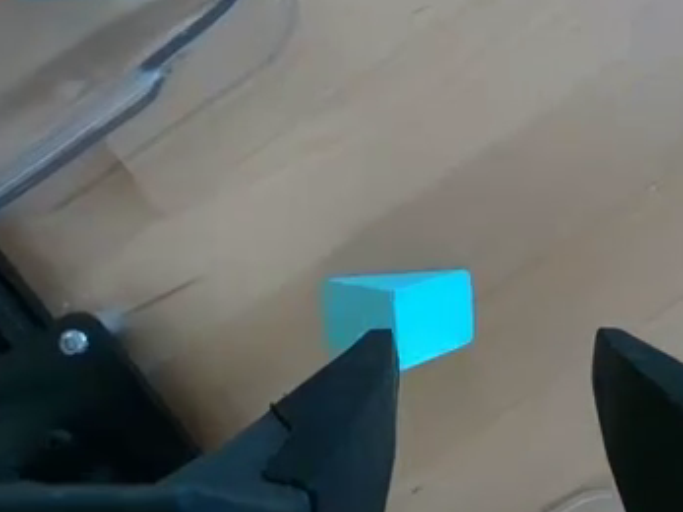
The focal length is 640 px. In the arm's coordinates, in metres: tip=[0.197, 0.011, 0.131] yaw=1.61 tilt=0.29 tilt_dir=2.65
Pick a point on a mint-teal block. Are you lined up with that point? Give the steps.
Mint-teal block: pixel (412, 304)
Spot straight below the gripper: (406, 274)
Error right in the picture ≈ 0.001 m
Error up in the picture ≈ -0.010 m
Picture right, in the arm's axes = (cos(yaw), sin(yaw)) = (cos(1.61), sin(1.61)) = (-0.039, 0.999)
Picture up, in the arm's axes = (-sin(yaw), cos(yaw)) = (-0.999, -0.039)
Move = error right × picture right + error up × picture up = 0.001 × (-0.039, 0.999) + (-0.010) × (-0.999, -0.039) = (0.010, 0.001) m
New position = tip + move = (0.197, 0.011) + (0.010, 0.001) = (0.207, 0.012) m
Distance to move = √(0.010² + 0.001²) = 0.010 m
Lined up (within 0.02 m)? 0.010 < 0.02, so yes
